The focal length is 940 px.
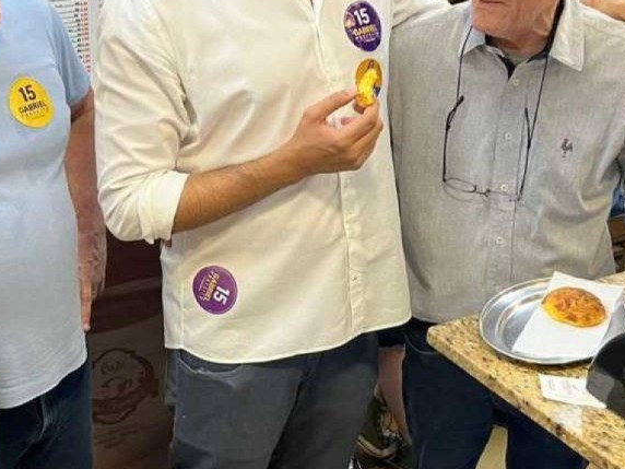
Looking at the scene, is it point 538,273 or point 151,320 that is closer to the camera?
point 538,273

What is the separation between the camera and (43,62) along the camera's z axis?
155cm

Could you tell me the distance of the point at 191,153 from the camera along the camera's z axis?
1.59 m

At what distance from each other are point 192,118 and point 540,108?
2.03 feet

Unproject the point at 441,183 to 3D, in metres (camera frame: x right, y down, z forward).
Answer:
(0.24, -0.10, 1.79)

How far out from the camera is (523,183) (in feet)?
5.74

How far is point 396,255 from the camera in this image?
1.77 meters

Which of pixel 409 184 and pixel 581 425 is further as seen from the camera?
pixel 409 184

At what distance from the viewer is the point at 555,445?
1.92 meters

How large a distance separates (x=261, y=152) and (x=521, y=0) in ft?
1.67

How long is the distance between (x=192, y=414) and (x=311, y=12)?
2.43ft

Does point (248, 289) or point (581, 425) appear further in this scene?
point (248, 289)

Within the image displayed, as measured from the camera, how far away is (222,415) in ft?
5.48

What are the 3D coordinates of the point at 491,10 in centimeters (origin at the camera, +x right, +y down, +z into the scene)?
(30, -39, 165)

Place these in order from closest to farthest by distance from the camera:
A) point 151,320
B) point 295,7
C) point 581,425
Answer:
point 581,425 → point 295,7 → point 151,320

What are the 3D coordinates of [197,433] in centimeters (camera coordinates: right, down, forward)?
(-21, 36, 170)

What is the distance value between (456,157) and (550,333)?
1.29ft

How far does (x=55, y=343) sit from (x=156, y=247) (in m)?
0.75

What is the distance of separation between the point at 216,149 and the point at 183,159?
2.5 inches

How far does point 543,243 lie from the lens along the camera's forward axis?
1778 millimetres

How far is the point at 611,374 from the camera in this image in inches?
53.8

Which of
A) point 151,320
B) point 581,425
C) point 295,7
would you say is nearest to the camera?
point 581,425

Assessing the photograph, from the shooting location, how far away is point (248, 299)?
1.63 meters
